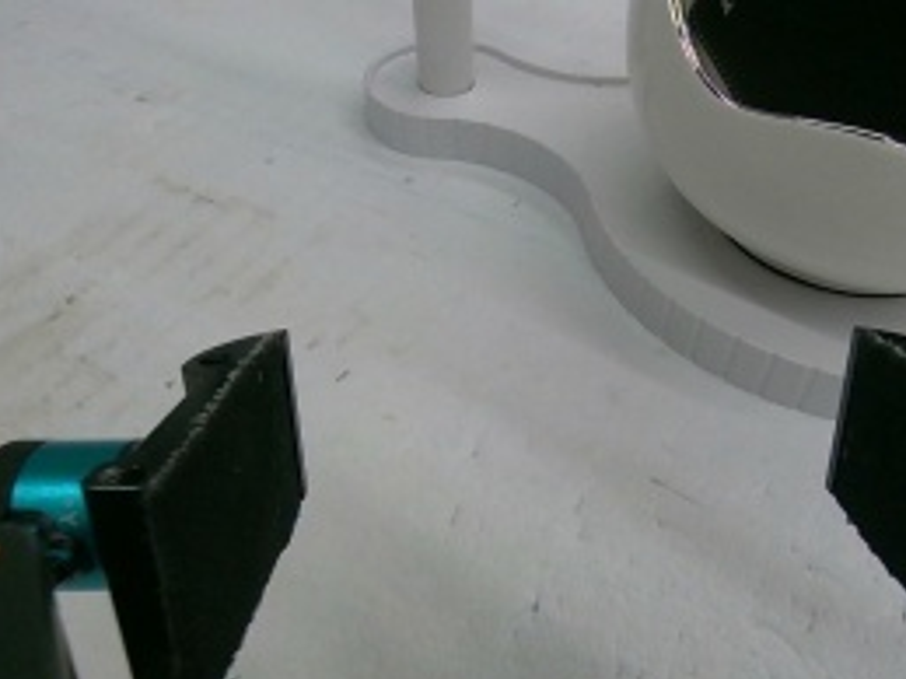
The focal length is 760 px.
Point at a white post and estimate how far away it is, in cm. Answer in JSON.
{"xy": [439, 43], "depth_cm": 25.2}
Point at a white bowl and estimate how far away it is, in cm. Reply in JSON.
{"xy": [886, 218], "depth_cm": 15.4}
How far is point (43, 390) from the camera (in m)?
0.19
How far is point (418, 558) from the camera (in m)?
0.17
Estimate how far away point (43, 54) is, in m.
0.31
